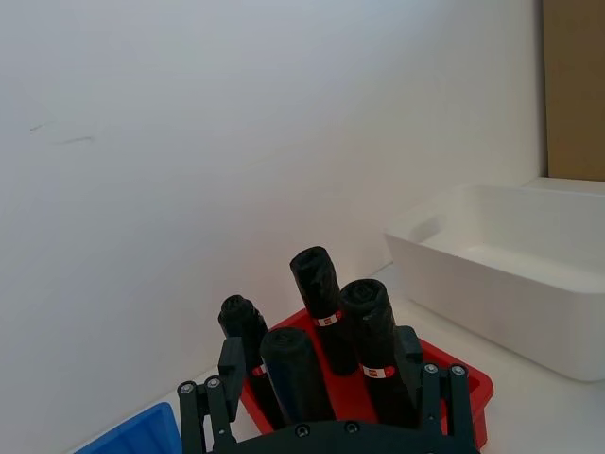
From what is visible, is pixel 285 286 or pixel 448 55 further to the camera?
pixel 448 55

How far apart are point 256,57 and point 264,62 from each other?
12mm

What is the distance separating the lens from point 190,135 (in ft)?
1.557

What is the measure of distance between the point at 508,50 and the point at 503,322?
0.595 m

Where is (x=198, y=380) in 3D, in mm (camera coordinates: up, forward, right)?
(-225, 526, -150)

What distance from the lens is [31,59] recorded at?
38.5 cm

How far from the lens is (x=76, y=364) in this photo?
17.75 inches

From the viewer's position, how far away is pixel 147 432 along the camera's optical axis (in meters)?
0.391

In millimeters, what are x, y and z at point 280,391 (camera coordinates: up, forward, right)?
(-130, 285, -18)

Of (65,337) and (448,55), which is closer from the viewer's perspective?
(65,337)

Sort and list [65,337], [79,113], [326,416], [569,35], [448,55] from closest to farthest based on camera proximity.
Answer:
[326,416] < [79,113] < [65,337] < [448,55] < [569,35]

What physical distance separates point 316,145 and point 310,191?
0.232 ft

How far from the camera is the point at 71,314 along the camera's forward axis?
44.0cm

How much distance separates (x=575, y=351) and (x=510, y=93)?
597 millimetres

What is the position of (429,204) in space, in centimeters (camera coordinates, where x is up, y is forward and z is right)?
(2.7, 59.3, 20.0)

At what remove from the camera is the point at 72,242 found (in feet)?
1.406

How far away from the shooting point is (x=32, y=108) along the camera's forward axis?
0.392 m

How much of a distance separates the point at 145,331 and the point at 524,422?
0.440 m

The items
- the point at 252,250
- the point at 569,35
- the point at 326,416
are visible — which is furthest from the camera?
the point at 569,35

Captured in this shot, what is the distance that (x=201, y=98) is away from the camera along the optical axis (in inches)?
18.65

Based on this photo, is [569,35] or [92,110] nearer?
[92,110]

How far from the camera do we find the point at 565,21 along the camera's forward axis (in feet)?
2.332

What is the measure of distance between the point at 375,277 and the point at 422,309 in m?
0.130
